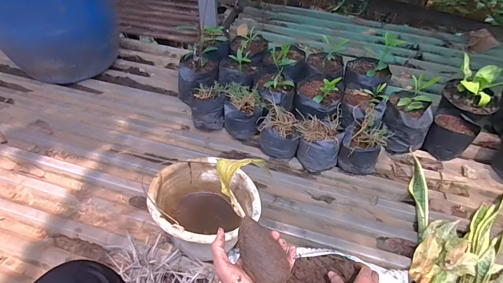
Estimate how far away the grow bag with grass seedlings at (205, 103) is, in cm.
106.4
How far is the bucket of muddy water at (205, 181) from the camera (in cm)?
75.5
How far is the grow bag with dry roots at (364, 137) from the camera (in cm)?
97.2
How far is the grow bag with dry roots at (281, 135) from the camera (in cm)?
101.0
